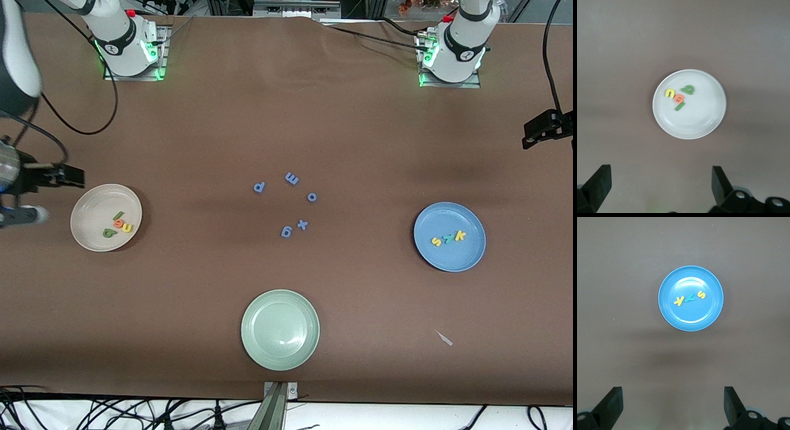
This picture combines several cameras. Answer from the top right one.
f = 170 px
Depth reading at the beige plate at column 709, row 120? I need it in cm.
Roughly 49.2 cm.
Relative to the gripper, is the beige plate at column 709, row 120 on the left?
No.
